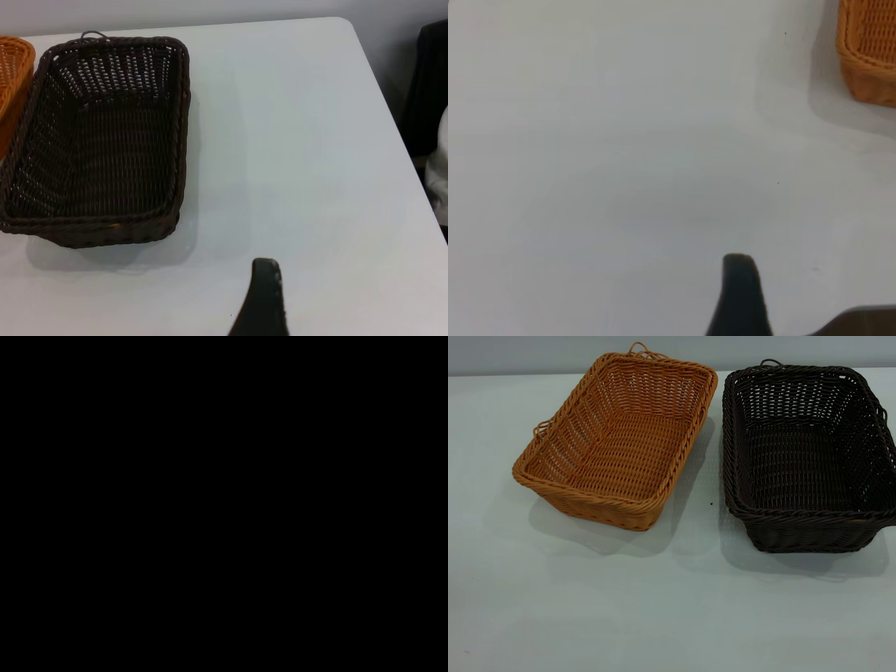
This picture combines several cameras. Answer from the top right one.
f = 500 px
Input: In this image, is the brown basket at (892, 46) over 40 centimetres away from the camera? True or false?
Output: True.
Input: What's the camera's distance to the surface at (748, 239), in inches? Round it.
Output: 19
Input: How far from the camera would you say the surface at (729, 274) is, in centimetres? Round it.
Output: 11
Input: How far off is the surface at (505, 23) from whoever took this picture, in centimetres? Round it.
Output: 63
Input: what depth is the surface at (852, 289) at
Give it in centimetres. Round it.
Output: 47
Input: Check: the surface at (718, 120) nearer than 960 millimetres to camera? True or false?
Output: True.
